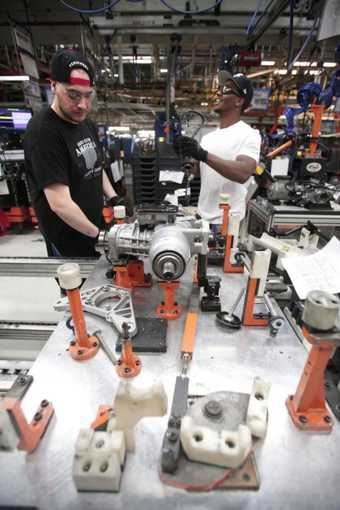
Would you mind estimating how wide the cylindrical metal part at x=169, y=251 is? No need to be exact. Write numbers in words.
fifteen centimetres
How long do you think the white plastic block at x=215, y=444 is? No need to be exact. Write numbers in words.
thirteen centimetres
Can you see whether the safety glasses at x=77, y=94 or the white plastic block at x=215, y=444 is farther from the camera?
the safety glasses
